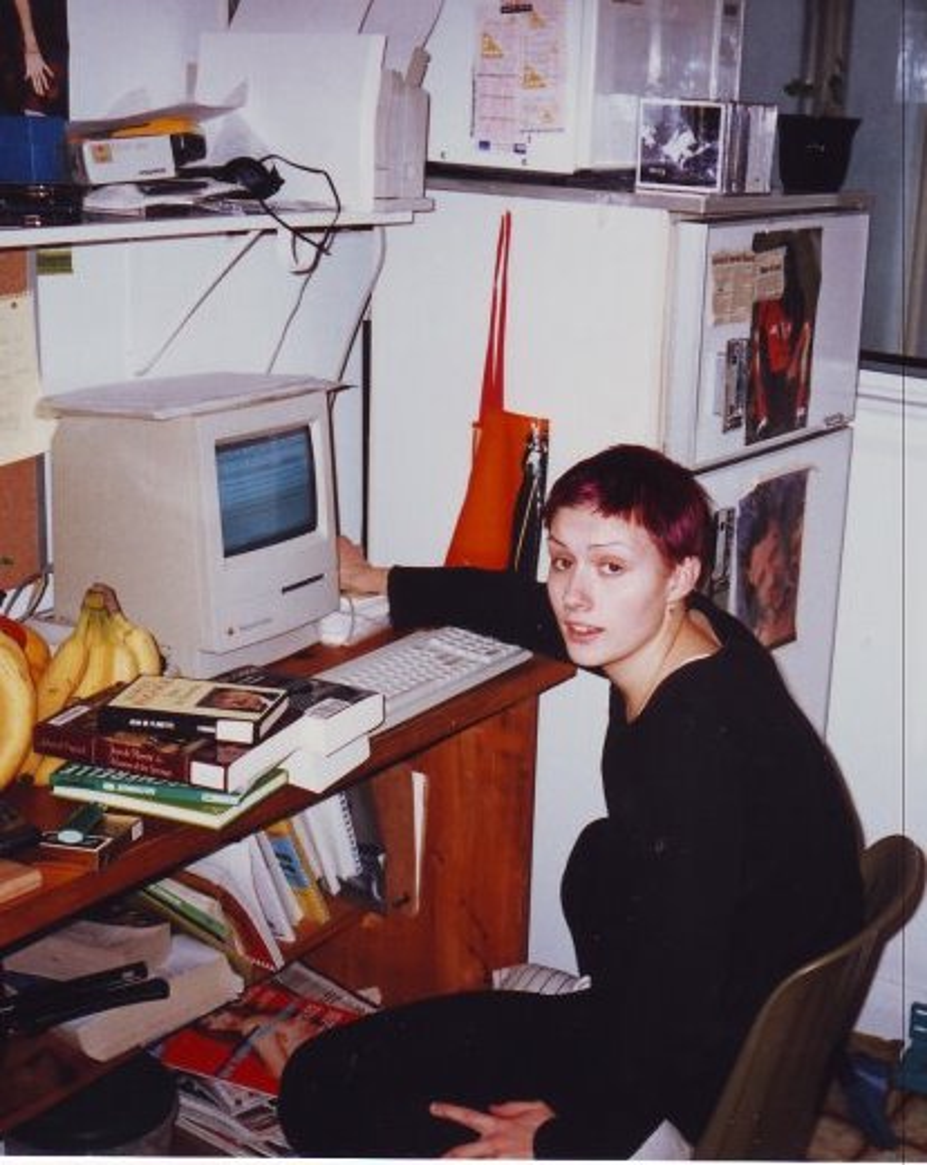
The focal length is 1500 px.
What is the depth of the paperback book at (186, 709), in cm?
175.3
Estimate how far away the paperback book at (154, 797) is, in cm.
168.6
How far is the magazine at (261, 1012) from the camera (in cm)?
242.6
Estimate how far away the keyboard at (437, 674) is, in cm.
211.3
